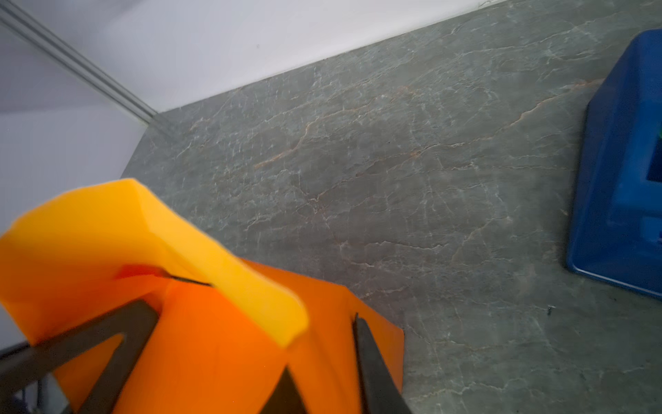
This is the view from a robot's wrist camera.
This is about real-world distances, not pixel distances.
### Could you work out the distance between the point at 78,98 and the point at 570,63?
84.9 cm.

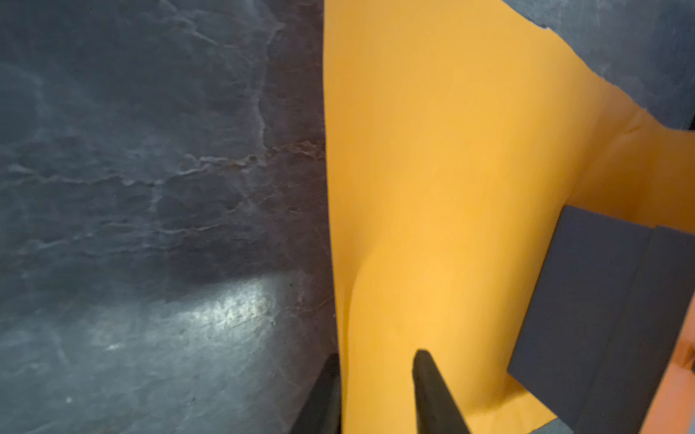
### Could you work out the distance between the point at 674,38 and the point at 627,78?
7.0 cm.

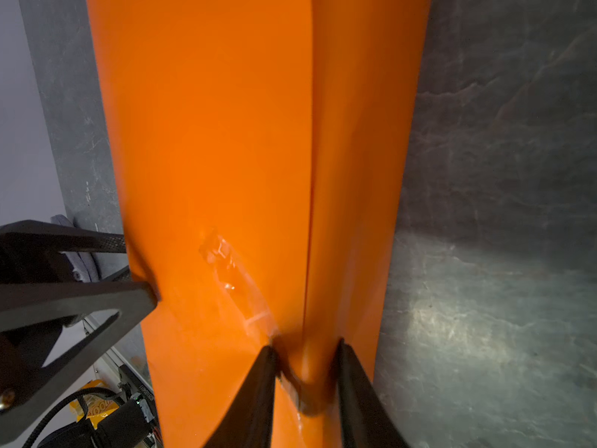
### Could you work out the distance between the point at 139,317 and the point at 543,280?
18.7 cm.

